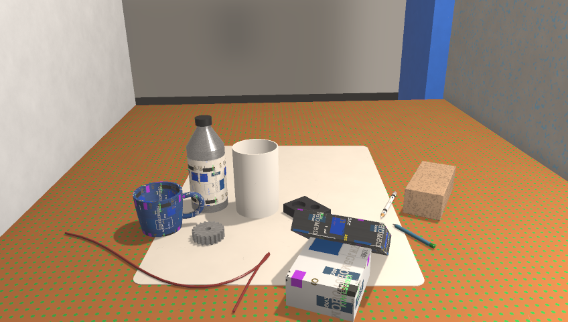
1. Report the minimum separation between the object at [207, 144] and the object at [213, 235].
~5.8 cm
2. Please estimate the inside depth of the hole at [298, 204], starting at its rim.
~0.8 cm
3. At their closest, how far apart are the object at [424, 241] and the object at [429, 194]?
~5.6 cm
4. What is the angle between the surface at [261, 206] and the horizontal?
~89°
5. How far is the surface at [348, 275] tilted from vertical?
~90°
